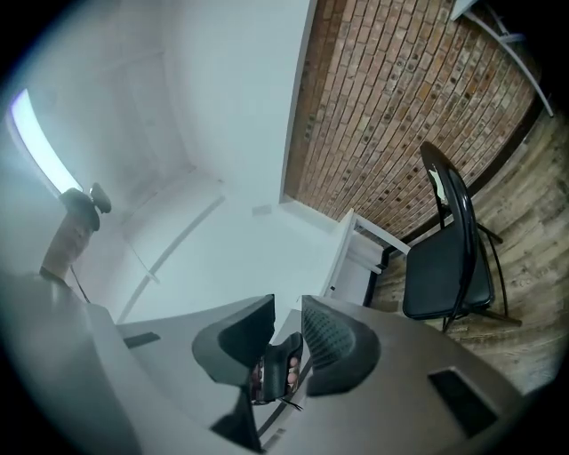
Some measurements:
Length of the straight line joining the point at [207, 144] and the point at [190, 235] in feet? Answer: ~3.4 feet
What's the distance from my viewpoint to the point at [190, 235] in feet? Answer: ~4.1 feet
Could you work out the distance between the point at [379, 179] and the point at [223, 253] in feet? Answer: ~4.8 feet
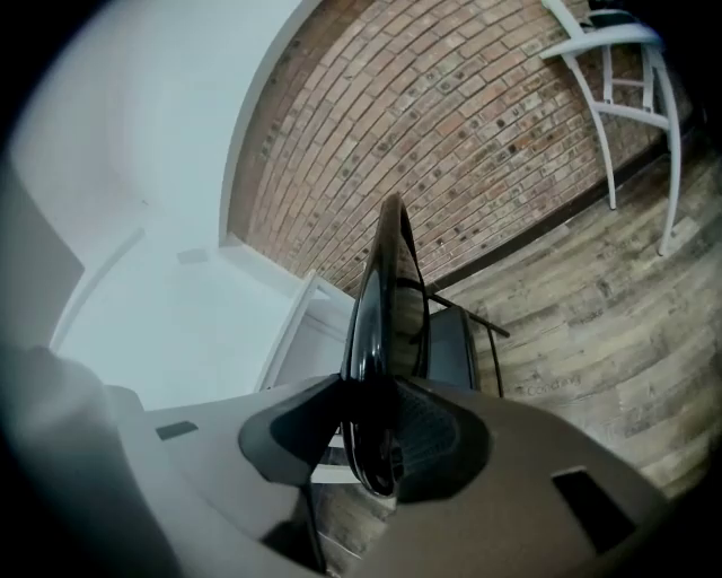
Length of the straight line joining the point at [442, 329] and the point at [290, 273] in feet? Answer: ~3.8 feet
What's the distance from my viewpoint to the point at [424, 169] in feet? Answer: ~1.9 feet
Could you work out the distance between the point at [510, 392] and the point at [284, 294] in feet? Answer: ~4.5 feet
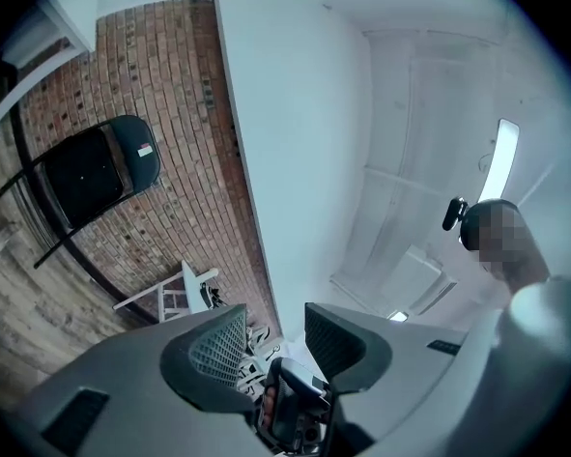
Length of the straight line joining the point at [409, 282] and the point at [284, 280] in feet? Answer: ~5.3 feet
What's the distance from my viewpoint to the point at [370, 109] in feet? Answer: ~4.2 feet
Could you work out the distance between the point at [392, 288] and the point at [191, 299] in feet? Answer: ~7.7 feet
